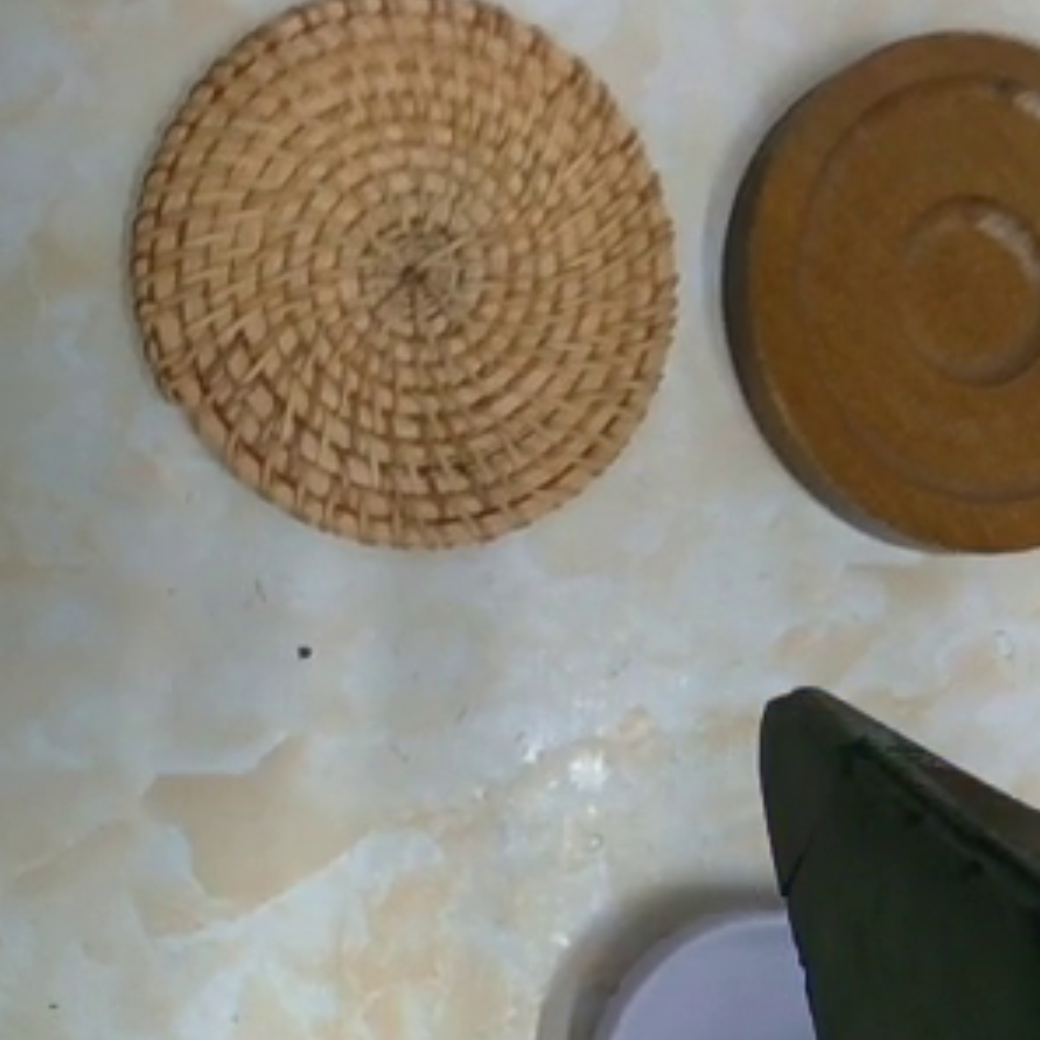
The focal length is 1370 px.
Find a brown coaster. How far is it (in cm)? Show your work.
Location: (404, 239)
Edges: (231, 50), (582, 483)
Size in pixels = sqrt((582 - 231)^2 + (483 - 50)^2) = 557 px
Real size ≈ 10.5 cm
Depth = focal length * real size / size in pixels = 1370 * 10.5 / 557 = 25.8 cm
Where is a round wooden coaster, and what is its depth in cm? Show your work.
Location: (957, 229)
Edges: (961, 36), (961, 548)
Size in pixels = 548 - 36 = 512 px
Real size ≈ 10.6 cm
Depth = focal length * real size / size in pixels = 1370 * 10.6 / 512 = 28.4 cm
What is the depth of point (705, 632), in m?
0.277
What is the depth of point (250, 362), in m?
0.253
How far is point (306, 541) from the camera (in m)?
0.259
